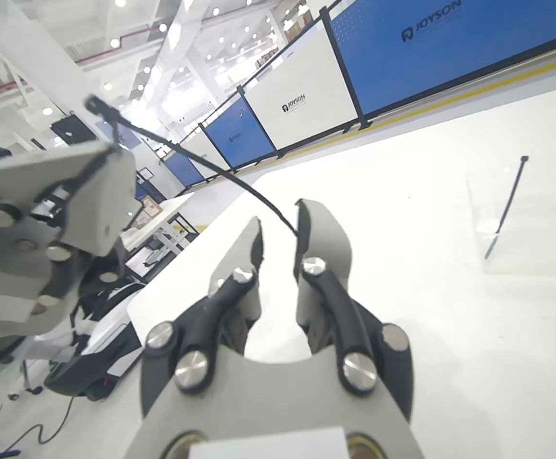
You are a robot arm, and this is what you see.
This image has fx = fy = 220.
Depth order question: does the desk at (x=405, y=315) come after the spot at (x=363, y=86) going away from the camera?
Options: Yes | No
No
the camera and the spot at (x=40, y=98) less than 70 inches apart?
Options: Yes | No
No
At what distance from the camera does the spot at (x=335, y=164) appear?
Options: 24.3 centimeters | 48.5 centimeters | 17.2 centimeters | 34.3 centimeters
48.5 centimeters
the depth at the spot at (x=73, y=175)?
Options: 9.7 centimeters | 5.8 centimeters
9.7 centimeters
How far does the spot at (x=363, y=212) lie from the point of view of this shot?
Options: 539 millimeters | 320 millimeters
320 millimeters
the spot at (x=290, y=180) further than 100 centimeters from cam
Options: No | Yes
No
